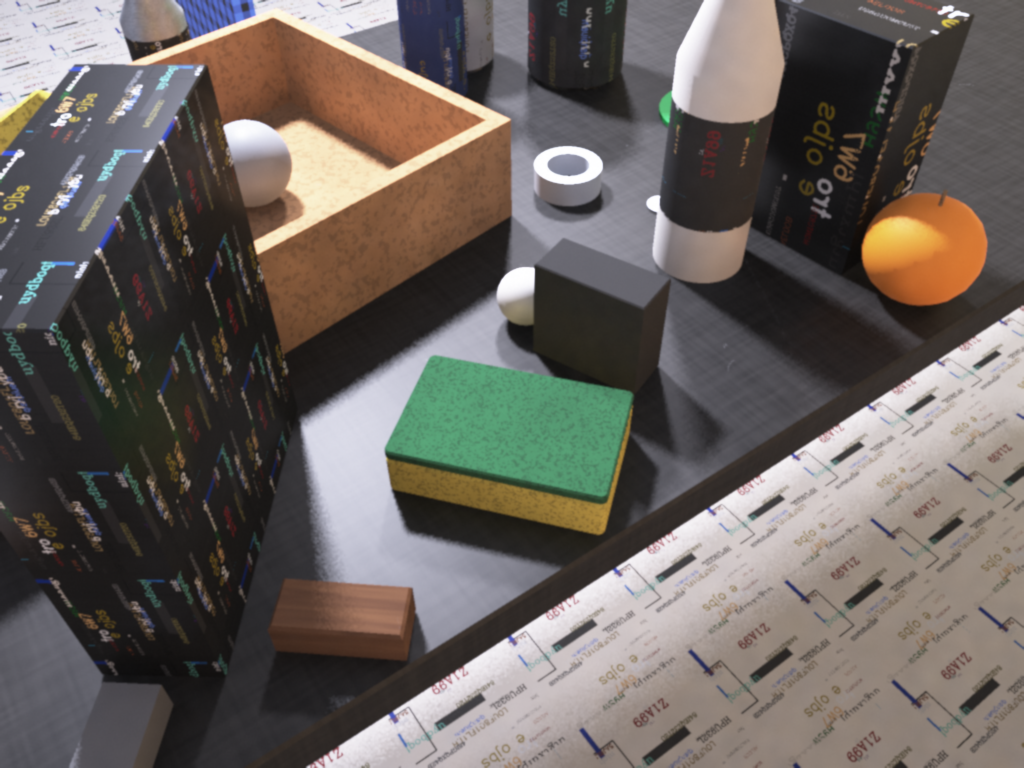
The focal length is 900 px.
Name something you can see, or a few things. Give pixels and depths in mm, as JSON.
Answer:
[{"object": "block", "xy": [343, 619], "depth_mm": 392}]

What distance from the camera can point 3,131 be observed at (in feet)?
1.717

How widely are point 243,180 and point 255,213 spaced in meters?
0.037

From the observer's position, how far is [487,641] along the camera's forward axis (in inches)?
16.87

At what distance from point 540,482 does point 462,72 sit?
1.440ft

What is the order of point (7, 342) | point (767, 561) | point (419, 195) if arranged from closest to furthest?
point (7, 342), point (419, 195), point (767, 561)

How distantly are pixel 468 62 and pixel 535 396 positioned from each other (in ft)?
1.395

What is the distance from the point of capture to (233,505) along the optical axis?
0.403m

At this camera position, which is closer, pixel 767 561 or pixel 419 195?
pixel 419 195

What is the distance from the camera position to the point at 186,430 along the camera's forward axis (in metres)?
0.348

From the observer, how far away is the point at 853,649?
4.128ft

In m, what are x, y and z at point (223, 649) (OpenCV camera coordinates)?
(-0.126, 0.116, 0.392)

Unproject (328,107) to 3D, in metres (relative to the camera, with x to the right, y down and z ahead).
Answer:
(-0.147, -0.222, 0.720)

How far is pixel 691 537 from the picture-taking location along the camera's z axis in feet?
4.573

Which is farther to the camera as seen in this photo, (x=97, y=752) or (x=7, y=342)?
(x=97, y=752)

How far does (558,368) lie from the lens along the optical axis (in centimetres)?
53.2

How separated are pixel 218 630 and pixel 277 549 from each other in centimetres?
6.3

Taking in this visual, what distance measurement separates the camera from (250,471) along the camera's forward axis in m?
0.426
